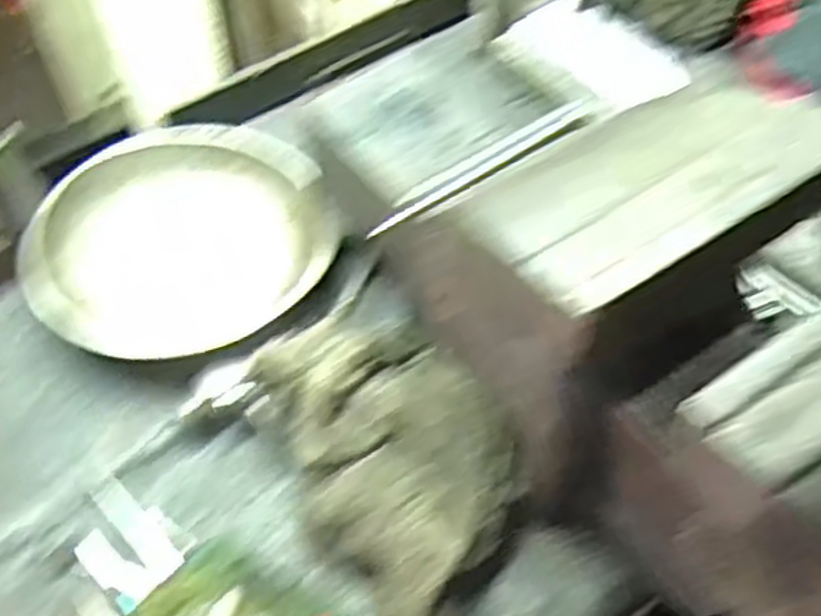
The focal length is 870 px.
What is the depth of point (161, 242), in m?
0.73
